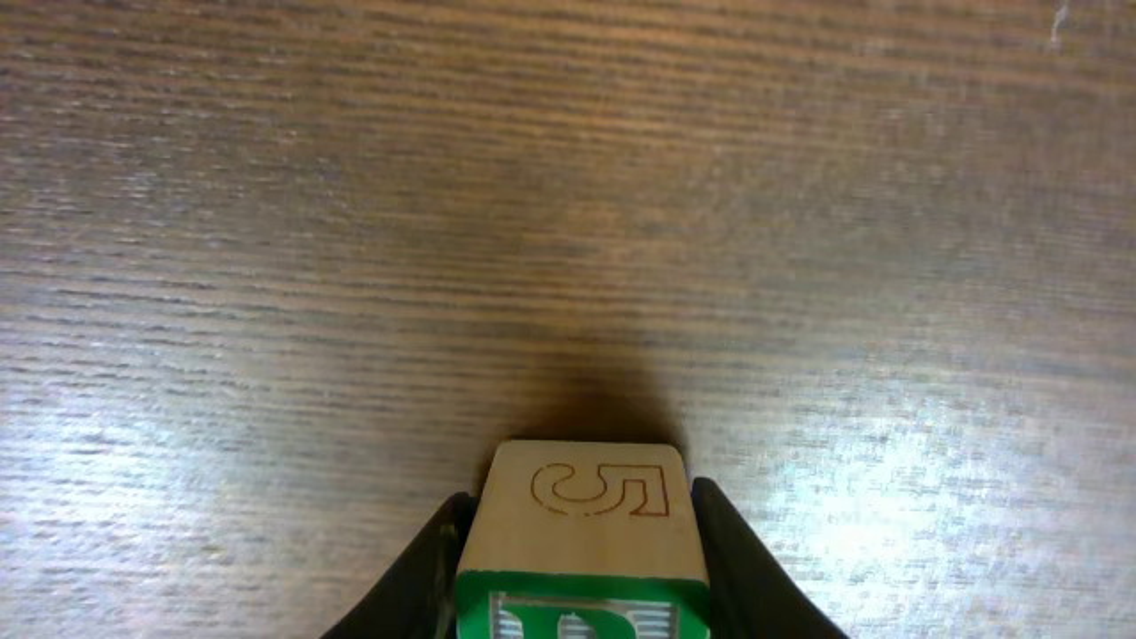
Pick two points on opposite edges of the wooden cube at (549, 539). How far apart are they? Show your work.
Real size ≈ 3.1 cm
Endpoints: (467, 539), (700, 539)
Apparent size = 700 - 467 = 233 px
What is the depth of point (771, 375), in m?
0.097
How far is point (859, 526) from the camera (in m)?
0.106
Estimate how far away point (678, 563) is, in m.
0.072
